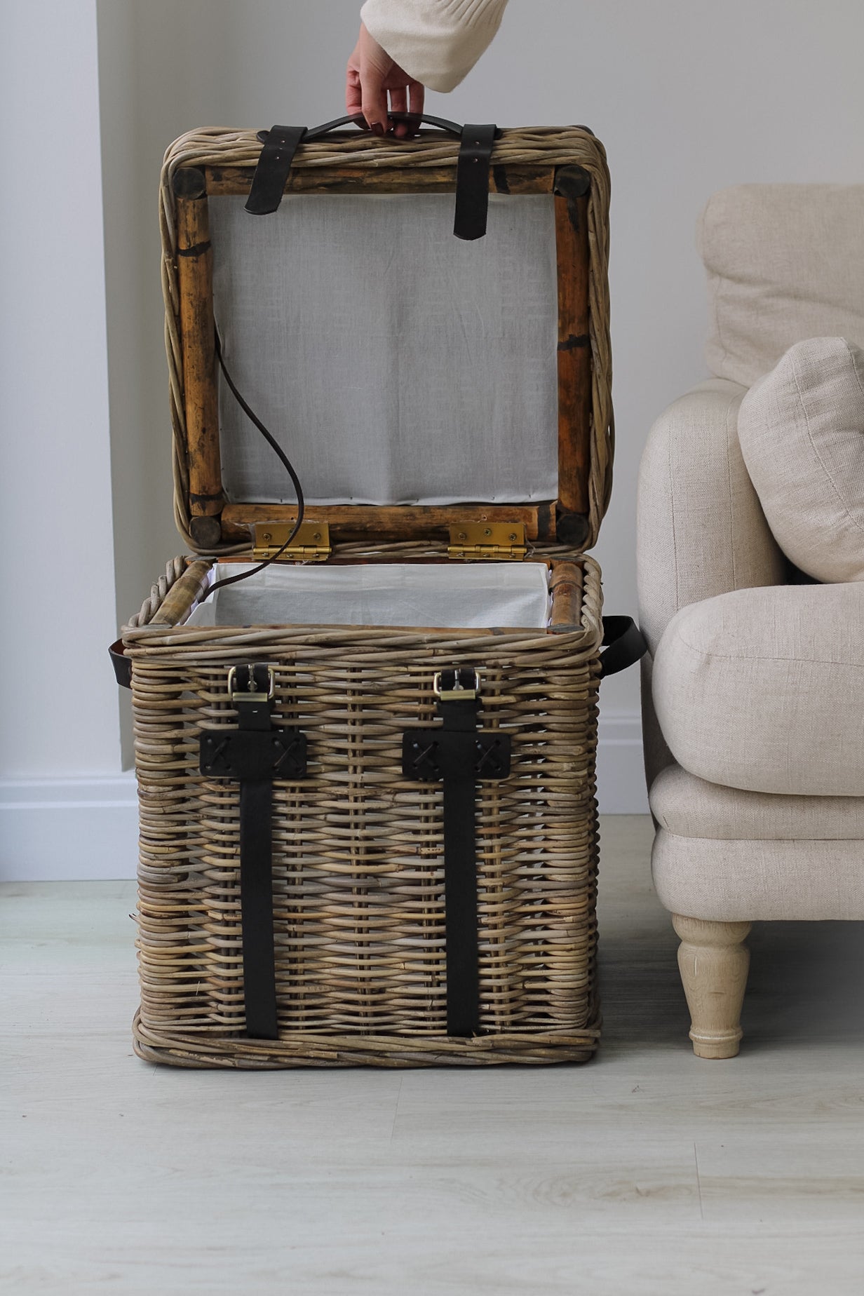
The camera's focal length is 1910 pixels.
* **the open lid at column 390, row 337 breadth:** 0.5 meters.
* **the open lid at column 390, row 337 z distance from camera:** 2.1 meters.
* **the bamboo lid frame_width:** 0.5 meters.
